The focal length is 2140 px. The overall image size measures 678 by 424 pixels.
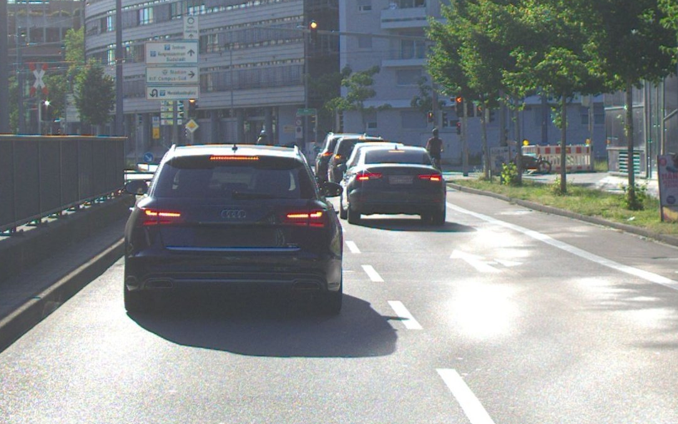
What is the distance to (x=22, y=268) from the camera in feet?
62.3

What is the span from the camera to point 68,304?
56.4 feet

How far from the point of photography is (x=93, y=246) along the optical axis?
2228 cm

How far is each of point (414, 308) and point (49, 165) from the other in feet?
24.9

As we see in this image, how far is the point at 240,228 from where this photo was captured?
16.6 meters

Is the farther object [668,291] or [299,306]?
[668,291]

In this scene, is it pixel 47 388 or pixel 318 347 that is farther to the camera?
pixel 318 347

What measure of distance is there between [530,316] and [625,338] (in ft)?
6.06

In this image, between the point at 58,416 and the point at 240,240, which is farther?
the point at 240,240

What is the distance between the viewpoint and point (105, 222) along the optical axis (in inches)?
1088

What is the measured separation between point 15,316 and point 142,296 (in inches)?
110

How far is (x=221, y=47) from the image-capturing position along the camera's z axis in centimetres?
7847

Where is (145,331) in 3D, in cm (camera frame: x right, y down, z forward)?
(-137, 84, 1518)

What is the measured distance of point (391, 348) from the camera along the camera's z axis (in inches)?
556

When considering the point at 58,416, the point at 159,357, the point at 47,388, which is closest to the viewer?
the point at 58,416

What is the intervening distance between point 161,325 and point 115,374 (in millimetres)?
2923

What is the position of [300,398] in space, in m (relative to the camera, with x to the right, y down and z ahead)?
(-0.21, 0.99, 11.52)

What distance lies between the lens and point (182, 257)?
1677 cm

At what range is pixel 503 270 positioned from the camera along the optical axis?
72.6 ft

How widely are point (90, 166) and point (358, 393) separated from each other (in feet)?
55.7

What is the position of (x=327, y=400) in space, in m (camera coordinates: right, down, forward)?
(-0.06, 1.01, 11.51)

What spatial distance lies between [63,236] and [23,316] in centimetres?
804

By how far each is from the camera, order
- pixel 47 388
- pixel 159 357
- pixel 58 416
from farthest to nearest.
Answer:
pixel 159 357 > pixel 47 388 > pixel 58 416
